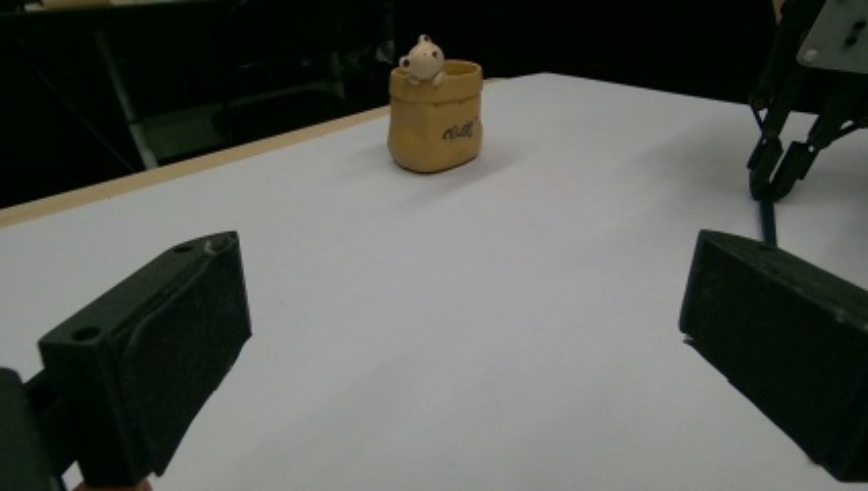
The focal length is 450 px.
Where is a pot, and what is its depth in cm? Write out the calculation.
Position in the image: (437, 115)
Endpoints: (435, 43), (435, 172)
Span in pixels = 172 − 43 = 129 px
Actual span ≈ 10.0 cm
Depth = focal length × actual span / span in pixels = 450 × 10.0 / 129 = 34.9 cm
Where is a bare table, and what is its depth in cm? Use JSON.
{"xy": [492, 287], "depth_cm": 24.9}
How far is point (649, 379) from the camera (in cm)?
19.1
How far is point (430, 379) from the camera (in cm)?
19.6
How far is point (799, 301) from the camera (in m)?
0.069
